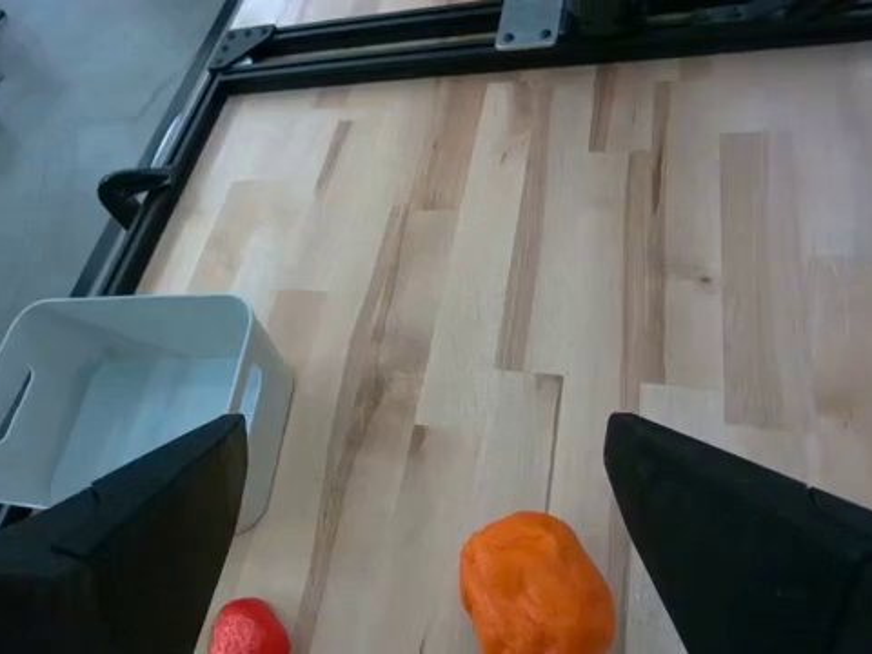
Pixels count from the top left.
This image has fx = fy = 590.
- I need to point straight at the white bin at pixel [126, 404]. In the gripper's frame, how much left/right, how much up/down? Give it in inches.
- 8.0 inches left, 5.9 inches down
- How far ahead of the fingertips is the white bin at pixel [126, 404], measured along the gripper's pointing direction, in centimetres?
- 30.5 centimetres
